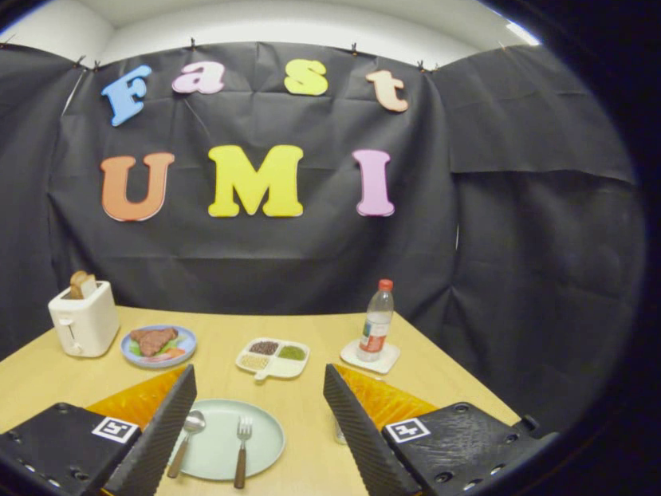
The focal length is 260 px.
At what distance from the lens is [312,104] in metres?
0.917

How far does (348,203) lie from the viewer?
996mm

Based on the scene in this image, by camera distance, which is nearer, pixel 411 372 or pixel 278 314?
pixel 411 372

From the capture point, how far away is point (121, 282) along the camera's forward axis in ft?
2.368

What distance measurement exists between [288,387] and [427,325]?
0.825 m

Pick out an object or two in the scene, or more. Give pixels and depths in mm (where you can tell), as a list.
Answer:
- bottle (378, 321): 539 mm
- plate (218, 457)
- square black-and-white marker (115, 429)

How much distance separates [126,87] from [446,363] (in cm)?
157.8

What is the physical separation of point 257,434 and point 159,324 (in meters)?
0.445

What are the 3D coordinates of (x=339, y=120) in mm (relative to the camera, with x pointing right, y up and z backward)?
(70, 611, -963)

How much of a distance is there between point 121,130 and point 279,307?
105.0cm

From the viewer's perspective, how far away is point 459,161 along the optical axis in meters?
0.977

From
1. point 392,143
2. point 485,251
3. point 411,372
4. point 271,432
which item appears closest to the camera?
point 271,432

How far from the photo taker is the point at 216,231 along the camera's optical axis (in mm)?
862

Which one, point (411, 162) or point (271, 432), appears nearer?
point (271, 432)

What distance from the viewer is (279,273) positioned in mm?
945

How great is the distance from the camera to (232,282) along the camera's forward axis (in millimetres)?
892

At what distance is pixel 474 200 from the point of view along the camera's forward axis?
3.113ft

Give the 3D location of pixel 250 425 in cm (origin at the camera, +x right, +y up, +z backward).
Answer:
(-10.4, -32.6, -29.9)
